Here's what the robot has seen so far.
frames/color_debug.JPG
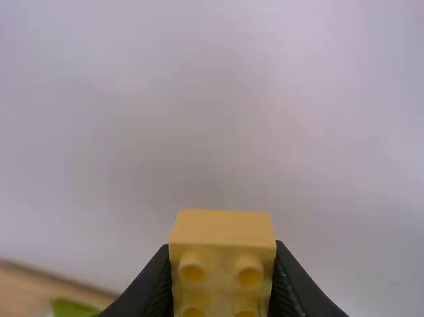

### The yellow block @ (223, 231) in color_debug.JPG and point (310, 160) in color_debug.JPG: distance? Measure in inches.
3.8

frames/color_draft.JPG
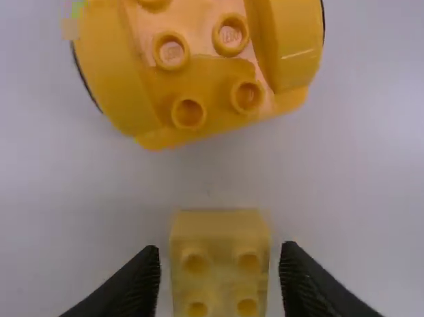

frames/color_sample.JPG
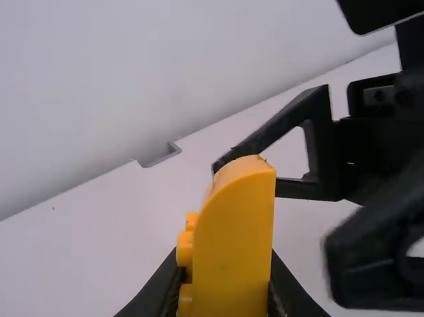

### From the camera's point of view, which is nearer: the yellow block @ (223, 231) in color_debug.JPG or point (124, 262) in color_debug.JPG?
yellow block @ (223, 231) in color_debug.JPG

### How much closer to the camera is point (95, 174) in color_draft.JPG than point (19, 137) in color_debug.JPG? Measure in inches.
3.3

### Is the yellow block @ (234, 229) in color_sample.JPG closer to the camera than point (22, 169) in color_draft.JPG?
yes

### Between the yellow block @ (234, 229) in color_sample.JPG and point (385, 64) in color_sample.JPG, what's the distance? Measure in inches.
29.6

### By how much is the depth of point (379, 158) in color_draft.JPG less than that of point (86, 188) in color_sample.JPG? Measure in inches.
10.5

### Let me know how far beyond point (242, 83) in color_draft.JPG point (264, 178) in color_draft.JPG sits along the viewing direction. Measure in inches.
1.3

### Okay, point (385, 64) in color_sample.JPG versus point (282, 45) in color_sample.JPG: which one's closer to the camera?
point (282, 45) in color_sample.JPG

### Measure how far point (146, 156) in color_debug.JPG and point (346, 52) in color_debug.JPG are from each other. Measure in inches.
5.2

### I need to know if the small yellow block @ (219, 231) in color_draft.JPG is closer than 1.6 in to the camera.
no

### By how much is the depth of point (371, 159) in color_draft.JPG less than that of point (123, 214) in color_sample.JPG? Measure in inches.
8.9

